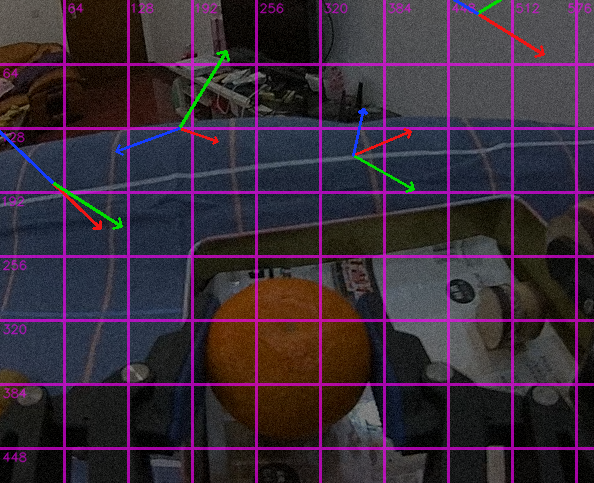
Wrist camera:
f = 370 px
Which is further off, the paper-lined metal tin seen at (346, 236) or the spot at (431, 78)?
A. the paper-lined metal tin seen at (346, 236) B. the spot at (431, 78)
B.
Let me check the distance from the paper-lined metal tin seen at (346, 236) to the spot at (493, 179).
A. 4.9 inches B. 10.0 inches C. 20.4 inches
A.
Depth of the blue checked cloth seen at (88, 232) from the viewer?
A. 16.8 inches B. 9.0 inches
B.
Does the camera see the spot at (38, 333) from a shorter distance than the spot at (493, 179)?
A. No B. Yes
B.
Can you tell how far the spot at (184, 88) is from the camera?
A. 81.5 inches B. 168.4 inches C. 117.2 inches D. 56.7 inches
A.
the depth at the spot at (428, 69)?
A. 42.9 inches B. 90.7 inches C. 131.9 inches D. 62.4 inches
A.
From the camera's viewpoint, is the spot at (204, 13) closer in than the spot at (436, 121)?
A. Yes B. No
B.
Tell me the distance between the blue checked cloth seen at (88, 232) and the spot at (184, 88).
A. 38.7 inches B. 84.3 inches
B.
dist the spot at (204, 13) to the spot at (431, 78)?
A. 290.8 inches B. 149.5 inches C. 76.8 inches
C.
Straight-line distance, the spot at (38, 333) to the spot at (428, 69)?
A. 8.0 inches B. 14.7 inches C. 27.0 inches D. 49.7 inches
D.
